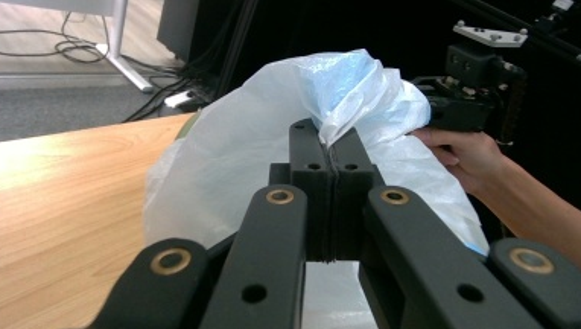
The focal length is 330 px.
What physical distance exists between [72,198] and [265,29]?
1.355 metres

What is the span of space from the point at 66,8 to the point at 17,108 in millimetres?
592

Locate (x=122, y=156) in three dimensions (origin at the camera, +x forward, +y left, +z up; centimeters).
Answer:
(43.9, 22.1, 1.1)

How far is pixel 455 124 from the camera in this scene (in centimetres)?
29.6

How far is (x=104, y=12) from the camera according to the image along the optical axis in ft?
5.570

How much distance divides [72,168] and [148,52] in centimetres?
200.3

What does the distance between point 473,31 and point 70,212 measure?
42.9 cm

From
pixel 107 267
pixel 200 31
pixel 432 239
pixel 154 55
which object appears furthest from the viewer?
pixel 154 55

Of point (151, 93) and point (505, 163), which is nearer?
point (505, 163)

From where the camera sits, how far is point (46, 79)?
1514 mm

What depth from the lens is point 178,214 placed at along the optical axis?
0.565 ft

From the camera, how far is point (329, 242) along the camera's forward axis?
9.1 centimetres

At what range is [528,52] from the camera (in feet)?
3.262

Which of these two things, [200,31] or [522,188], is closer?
[522,188]

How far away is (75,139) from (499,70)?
0.484 m

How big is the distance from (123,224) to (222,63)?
156.2 centimetres

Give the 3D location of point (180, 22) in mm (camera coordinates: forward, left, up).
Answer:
(1774, 594, 769)

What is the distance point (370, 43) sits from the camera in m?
1.307

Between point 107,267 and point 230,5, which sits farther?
point 230,5

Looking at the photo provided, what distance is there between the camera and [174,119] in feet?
1.819

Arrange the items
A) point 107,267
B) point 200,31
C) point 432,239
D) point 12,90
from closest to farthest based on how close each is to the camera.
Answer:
point 432,239, point 107,267, point 12,90, point 200,31

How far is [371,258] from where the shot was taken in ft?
0.266

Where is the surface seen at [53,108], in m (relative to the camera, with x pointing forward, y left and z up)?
(1.382, 0.980, 0.231)
